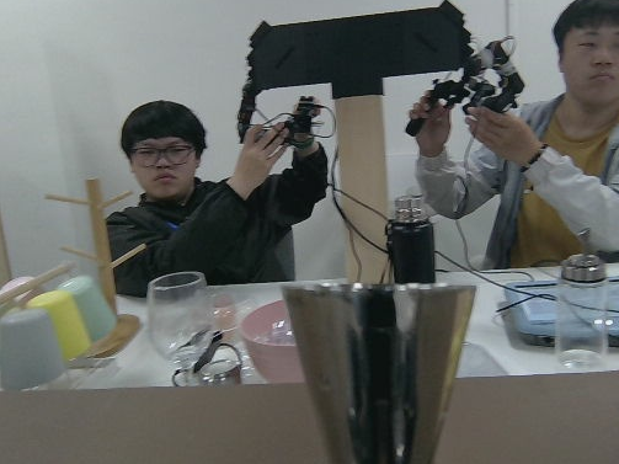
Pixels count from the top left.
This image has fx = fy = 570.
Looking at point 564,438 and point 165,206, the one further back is point 165,206.
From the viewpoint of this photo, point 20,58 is 246.2 cm away.
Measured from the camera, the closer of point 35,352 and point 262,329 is point 35,352.
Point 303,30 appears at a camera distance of 109.3 cm.
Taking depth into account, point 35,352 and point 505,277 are 85.5 cm apart.
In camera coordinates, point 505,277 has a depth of 115.6 cm.
